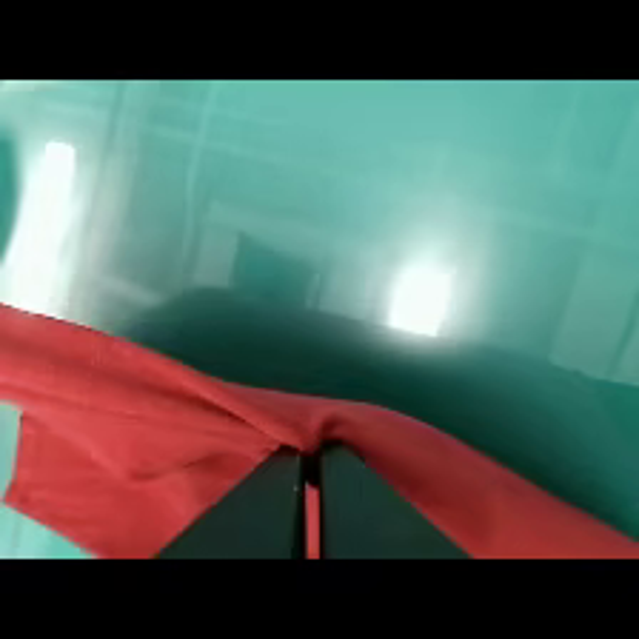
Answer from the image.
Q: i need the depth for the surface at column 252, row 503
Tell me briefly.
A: It's 0.123 m away.
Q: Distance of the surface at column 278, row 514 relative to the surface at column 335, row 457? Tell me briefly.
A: Close to 0.031 m.
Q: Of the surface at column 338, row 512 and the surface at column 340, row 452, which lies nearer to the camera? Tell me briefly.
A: Looks like the surface at column 338, row 512.
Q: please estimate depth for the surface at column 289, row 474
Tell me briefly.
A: Roughly 0.138 m.
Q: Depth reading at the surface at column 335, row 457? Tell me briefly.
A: The depth is 0.147 m.
